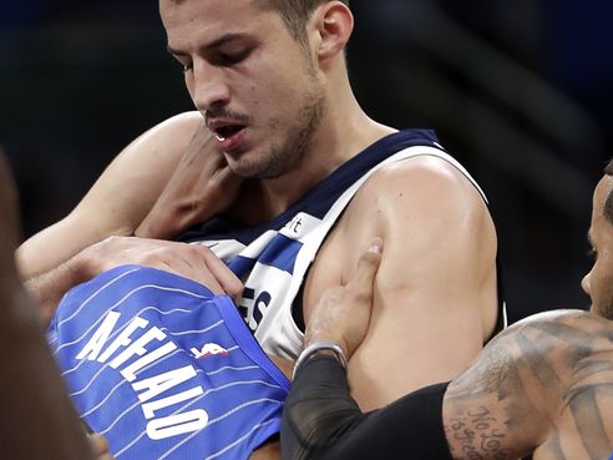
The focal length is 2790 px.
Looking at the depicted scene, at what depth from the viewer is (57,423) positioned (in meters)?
2.80

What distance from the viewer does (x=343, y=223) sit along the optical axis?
5660 millimetres

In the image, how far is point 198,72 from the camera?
5719 mm

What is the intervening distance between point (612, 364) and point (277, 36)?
1380 mm

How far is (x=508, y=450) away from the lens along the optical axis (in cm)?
464

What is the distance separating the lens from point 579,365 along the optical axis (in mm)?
4636

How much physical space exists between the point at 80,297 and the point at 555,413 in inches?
49.9

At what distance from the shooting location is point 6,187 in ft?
8.95

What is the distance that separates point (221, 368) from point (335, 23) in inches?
40.8

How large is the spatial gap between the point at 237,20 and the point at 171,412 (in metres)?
0.97

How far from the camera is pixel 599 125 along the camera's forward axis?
53.2 feet

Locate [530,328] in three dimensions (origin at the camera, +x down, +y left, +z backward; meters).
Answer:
(0.17, -0.38, -4.76)

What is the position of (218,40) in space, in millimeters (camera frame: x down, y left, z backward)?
(-383, 177, -5637)

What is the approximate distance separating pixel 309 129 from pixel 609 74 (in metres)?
10.6

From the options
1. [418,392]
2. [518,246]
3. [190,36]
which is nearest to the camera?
[418,392]

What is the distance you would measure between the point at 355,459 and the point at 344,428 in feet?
0.40

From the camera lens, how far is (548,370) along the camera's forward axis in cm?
464

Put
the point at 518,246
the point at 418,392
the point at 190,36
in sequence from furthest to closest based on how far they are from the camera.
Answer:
the point at 518,246 > the point at 190,36 > the point at 418,392

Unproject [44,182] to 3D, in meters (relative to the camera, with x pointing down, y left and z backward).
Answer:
(-0.25, 1.38, -14.66)

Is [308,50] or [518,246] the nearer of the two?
[308,50]

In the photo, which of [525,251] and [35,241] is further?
[525,251]

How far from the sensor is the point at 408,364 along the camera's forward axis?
5.03 metres

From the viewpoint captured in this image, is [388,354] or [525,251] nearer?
[388,354]
